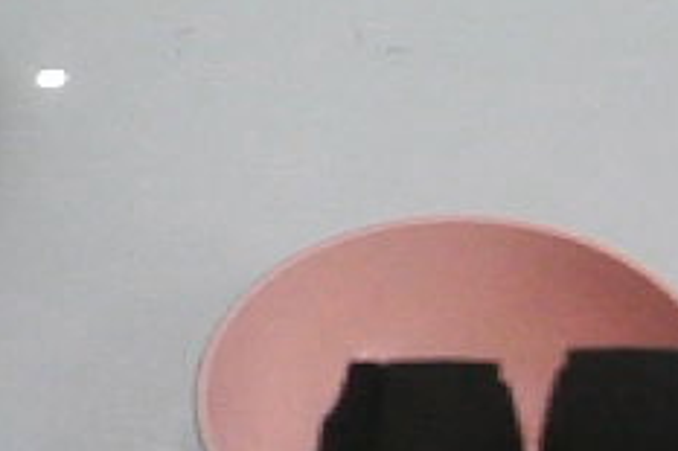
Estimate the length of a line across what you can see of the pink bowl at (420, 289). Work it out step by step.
True span ≈ 13.6 cm
Edge pixels: (195, 421), (657, 282)
Span in pixels = √((657 - 195)² + (421 - 282)²) = 482 px
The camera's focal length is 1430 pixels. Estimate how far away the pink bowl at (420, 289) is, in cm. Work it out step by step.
Distance from the camera = focal length · true span / span in pixels = 1430 · 13.6 / 482 = 40.3 cm
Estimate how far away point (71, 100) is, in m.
0.573
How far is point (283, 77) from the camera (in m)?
0.599
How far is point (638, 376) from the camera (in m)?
0.113
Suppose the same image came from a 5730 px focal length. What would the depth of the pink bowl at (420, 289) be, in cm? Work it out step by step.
Distance from the camera = focal length · true span / span in pixels = 5730 · 13.6 / 482 = 161.7 cm
